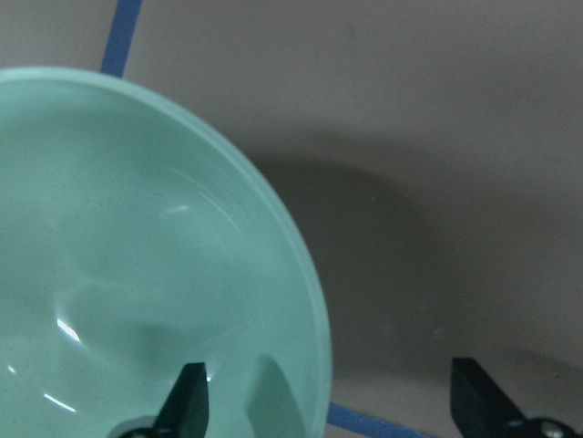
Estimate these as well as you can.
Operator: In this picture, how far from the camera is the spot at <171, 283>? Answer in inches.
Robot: 6.7 in.
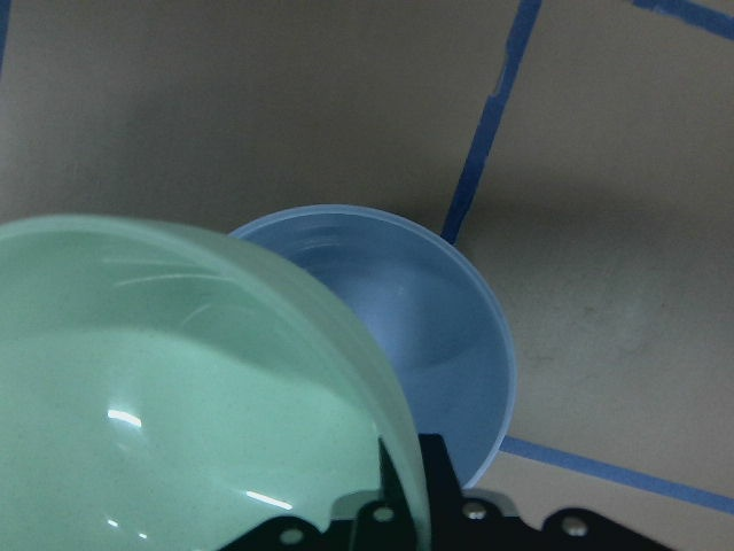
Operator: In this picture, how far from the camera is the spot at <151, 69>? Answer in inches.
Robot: 10.1 in.
